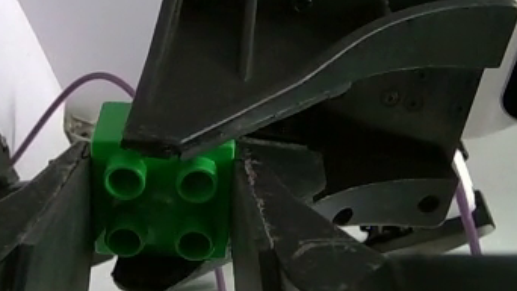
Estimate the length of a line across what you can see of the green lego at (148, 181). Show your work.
True span ≈ 2.7 cm
Opposite edges: (93, 177), (230, 187)
Span in pixels = √((230 − 93)² + (187 − 177)²) = 137 px
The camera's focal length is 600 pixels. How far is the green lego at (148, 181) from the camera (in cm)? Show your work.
Depth = focal length × true span / span in pixels = 600 × 2.7 / 137 = 11.8 cm
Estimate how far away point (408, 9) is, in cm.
16.4
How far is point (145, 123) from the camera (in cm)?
12.7
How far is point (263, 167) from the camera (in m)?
0.12
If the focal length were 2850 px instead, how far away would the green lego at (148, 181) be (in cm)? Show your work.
Depth = focal length × true span / span in pixels = 2850 × 2.7 / 137 = 56.2 cm
